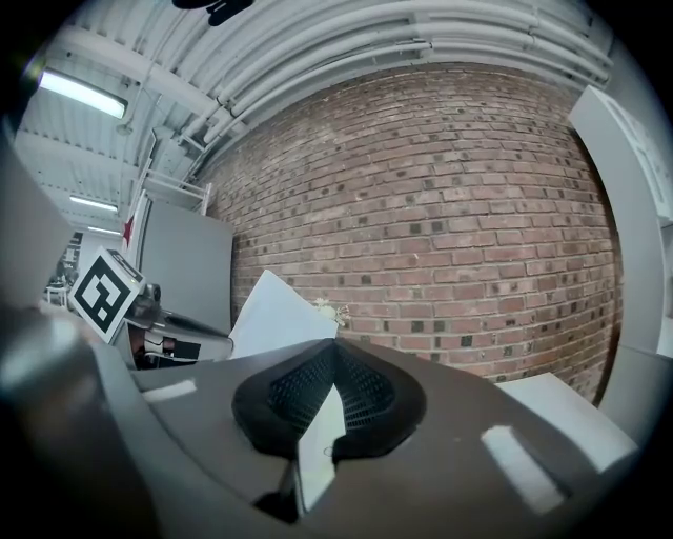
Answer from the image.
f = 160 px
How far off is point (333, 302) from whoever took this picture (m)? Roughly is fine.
0.64 metres
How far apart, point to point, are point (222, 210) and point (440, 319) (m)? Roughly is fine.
1.57 metres
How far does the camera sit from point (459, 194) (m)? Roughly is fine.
0.48 metres
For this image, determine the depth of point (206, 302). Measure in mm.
689 millimetres
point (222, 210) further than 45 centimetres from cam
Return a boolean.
true
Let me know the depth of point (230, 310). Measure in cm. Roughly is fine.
93 centimetres
